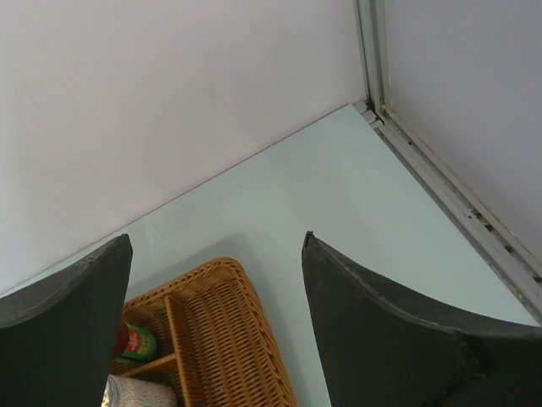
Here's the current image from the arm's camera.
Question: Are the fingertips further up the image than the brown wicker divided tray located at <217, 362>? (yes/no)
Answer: yes

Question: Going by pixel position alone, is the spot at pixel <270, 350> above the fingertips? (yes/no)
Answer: no

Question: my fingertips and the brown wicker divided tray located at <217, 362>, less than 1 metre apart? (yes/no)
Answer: yes

